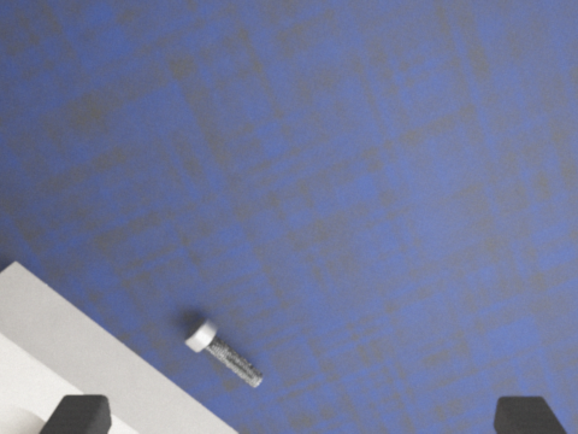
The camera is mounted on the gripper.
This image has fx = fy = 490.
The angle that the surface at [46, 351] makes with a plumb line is 0°.
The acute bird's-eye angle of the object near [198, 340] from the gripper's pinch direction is 46°.
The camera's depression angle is 72°.
